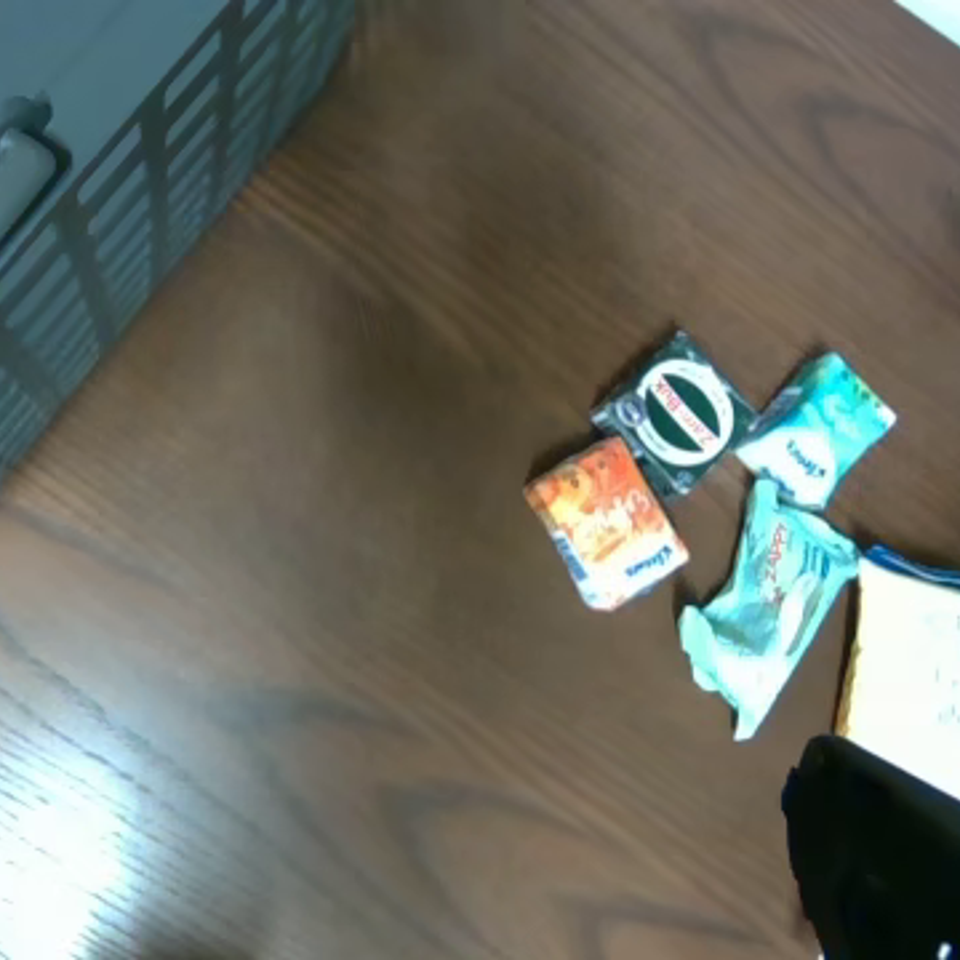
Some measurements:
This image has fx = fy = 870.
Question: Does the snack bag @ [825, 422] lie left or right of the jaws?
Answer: Pretty sure it's right.

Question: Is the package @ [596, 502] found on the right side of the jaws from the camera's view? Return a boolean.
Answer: True

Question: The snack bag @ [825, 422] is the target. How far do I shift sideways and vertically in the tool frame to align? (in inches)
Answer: It's 9.6 inches right and 3.9 inches down.

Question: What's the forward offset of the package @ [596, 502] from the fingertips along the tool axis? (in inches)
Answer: Roughly 12.3 inches ahead of the tips.

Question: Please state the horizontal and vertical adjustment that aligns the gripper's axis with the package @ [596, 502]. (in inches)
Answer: Shift 4.6 inches right and 5.0 inches down.

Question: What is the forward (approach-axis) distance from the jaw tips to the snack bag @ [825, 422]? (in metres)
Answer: Something like 0.349 metres.

